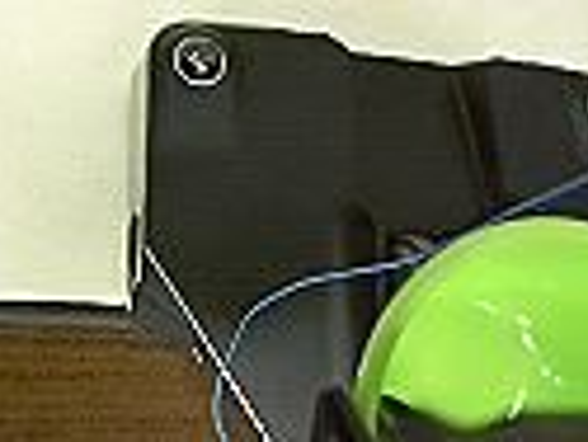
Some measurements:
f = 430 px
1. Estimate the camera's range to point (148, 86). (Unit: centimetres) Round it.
About 42 centimetres.
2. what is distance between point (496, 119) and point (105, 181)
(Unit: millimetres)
About 580 millimetres.
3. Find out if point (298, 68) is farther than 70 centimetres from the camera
No.
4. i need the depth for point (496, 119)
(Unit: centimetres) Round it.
About 55 centimetres.
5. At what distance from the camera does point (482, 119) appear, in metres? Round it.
About 0.56 metres.
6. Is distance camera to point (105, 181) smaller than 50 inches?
Yes.
